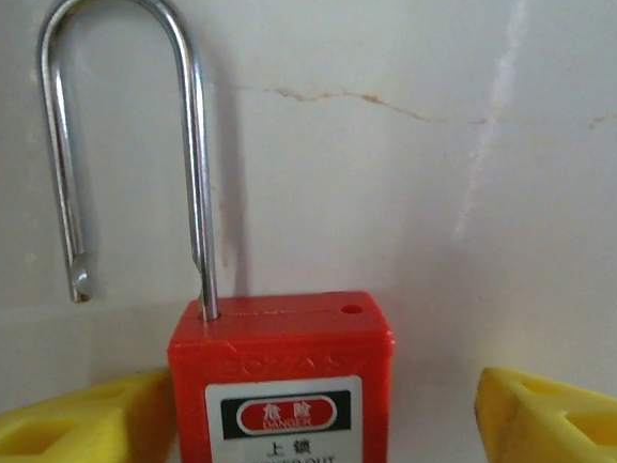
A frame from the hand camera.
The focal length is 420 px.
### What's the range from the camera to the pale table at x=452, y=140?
8.4 cm

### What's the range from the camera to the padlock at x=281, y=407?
7.3 cm

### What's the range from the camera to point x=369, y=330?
7.3 cm

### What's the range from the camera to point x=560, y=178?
8.8 cm

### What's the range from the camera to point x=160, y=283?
8.6 cm

